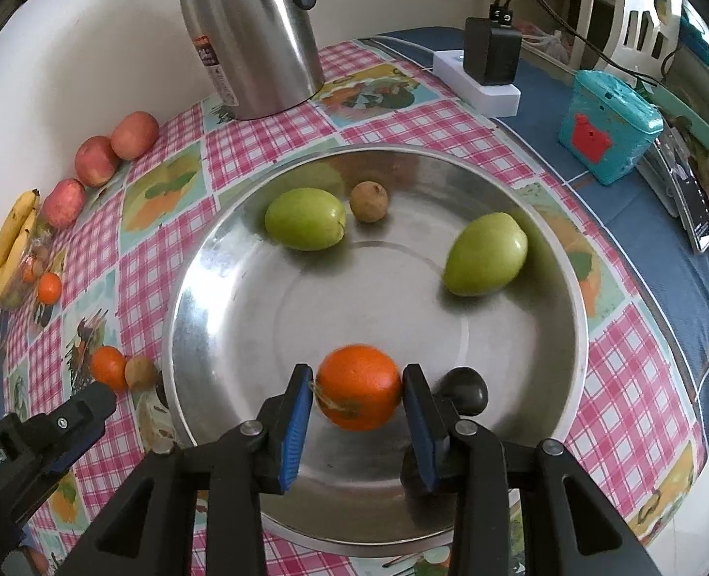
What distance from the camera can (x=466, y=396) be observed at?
0.407ft

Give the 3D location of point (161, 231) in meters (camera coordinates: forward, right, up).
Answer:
(0.226, -0.175, 0.052)

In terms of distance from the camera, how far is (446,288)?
0.549ft

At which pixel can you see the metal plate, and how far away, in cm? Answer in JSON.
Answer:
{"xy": [181, 303], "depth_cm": 15.6}

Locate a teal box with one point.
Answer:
[608,125]

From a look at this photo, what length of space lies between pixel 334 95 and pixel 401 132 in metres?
0.104

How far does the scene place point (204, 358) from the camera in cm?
16.0

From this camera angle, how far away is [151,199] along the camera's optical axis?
24.6cm

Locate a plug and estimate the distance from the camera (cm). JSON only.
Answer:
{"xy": [487, 75], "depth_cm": 19.9}

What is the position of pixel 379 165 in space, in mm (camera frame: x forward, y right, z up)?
(182, 16, 80)

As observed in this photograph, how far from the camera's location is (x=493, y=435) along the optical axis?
69mm

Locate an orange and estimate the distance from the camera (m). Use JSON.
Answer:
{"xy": [359, 392], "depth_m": 0.101}

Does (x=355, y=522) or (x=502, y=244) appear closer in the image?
(x=355, y=522)

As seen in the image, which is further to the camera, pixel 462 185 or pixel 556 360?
pixel 462 185

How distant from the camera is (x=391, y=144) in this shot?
17.8 cm

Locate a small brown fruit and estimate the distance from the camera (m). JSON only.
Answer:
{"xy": [368, 201], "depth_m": 0.177}

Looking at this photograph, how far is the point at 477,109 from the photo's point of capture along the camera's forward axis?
22.9cm

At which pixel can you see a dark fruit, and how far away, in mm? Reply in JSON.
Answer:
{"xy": [462, 392], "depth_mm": 126}

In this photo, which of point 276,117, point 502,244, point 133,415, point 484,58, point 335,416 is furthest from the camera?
point 276,117

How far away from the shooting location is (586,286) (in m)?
0.153

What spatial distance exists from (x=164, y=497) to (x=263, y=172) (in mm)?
236

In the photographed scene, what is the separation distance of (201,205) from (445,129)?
223 millimetres

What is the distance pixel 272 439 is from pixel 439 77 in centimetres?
36.0
